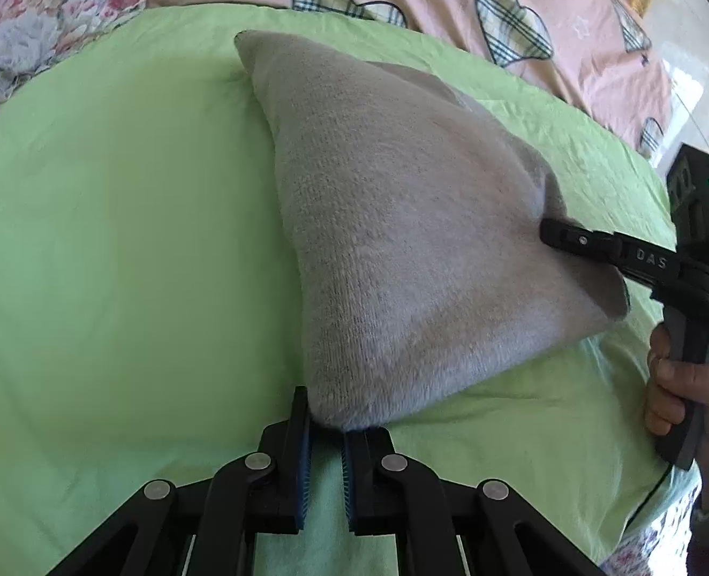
What is the depth value of the spot at pixel (485, 334)? Answer in a sentence.
The z-distance from the camera to the spot at pixel (485, 334) is 120 mm.
What's the range from the camera to the green sheet at (91, 253)? Answer in a sentence.
The depth at the green sheet at (91, 253) is 120 mm.
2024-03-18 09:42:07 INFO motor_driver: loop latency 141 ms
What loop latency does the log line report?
The log line reports a loop latency of 141 ms.
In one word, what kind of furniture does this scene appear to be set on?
Bed
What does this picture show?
Two black grippers hold a greyish piece of soft fabric over a green sheet, with patterned cloth around the edges.
Which is the more faraway one, the grey knit garment at (401, 233) or the spot at pixel (283, 555)? Answer in a sentence.
Comparing how far the grey knit garment at (401, 233) and the spot at pixel (283, 555) are from the camera, the farther is the grey knit garment at (401, 233).
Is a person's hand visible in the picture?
Yes, a hand is visible at the right edge.
